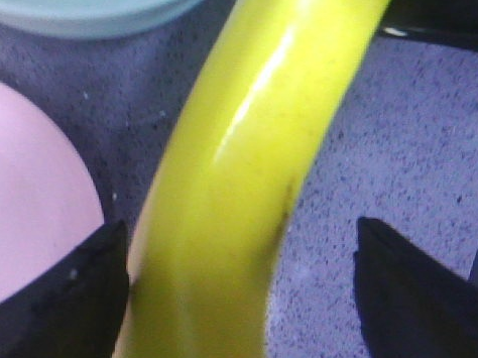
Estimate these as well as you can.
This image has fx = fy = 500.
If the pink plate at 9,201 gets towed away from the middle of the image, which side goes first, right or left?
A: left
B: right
A
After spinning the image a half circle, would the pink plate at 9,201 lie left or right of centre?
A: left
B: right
B
